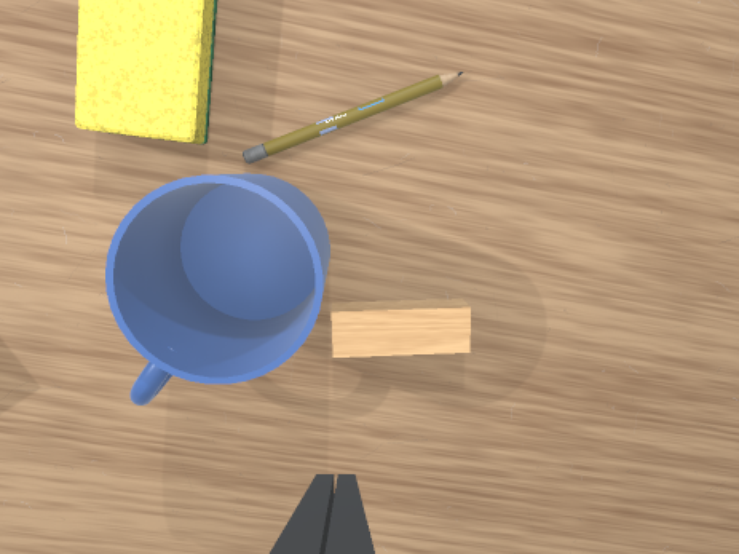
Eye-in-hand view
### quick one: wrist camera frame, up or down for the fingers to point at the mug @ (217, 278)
up

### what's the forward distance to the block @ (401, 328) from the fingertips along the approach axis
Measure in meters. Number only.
0.174

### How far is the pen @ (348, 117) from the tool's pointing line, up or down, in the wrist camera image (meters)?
0.097 up

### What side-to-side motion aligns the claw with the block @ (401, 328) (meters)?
0.022 right

